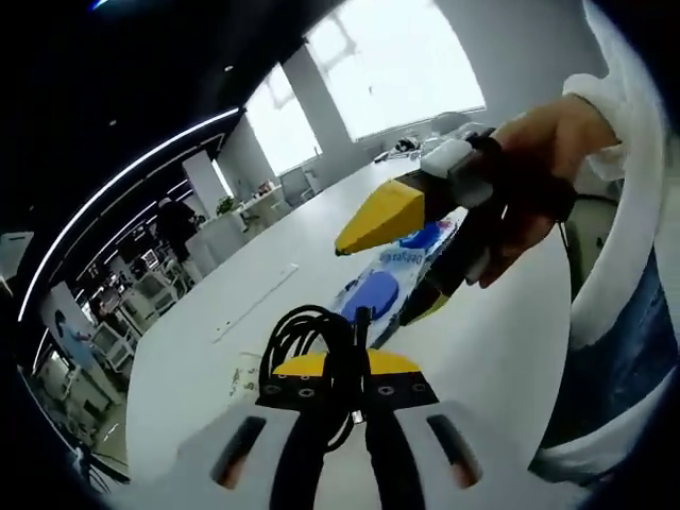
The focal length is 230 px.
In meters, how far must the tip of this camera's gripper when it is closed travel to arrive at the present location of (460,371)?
0.159

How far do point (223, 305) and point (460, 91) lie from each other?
7.888ft

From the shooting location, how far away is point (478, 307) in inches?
9.71

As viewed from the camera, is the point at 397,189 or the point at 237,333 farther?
the point at 237,333

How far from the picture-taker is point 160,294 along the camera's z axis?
1984 millimetres

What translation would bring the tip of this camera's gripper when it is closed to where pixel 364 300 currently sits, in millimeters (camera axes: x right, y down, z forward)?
(30, 22, 212)

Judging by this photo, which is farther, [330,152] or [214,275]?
[330,152]

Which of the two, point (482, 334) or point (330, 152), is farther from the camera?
point (330, 152)

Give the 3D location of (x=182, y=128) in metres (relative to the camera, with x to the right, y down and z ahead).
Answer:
(-3.075, -2.324, 2.844)

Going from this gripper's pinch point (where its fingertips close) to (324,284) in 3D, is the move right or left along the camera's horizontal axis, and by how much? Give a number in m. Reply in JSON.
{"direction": "left", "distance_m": 0.043}

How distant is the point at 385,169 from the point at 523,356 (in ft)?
3.754

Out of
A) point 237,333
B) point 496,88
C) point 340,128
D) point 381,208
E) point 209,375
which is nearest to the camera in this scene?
point 381,208

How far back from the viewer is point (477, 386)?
16.7 centimetres

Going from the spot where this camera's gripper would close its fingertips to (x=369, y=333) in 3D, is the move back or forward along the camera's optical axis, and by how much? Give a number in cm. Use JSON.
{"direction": "forward", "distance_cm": 16.1}

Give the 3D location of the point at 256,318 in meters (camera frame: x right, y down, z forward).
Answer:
(-0.196, 0.142, 0.444)

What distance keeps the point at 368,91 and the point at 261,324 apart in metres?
2.703

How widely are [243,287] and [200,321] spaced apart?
181mm

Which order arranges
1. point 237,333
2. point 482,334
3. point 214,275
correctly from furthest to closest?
point 214,275, point 237,333, point 482,334

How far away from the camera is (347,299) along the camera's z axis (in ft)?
1.188

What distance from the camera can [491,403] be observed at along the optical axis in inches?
5.66

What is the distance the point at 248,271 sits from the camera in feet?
2.315

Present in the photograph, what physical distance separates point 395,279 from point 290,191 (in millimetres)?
3081

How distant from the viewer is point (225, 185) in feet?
18.313

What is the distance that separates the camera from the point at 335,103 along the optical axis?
2.467m

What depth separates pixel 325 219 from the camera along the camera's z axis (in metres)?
0.814

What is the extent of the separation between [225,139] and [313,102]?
151.11 inches

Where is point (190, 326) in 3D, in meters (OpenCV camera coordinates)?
(-0.484, 0.230, 0.544)
